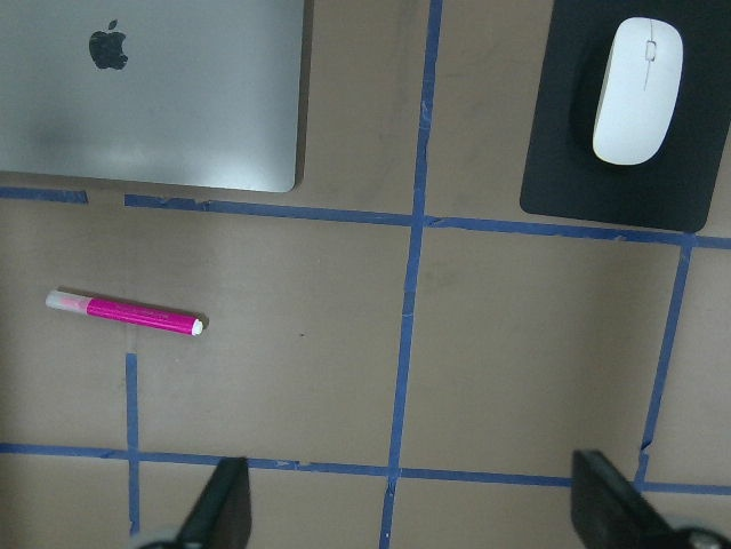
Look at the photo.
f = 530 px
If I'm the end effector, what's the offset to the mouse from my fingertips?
7.9 inches right / 7.3 inches up / 10.7 inches forward
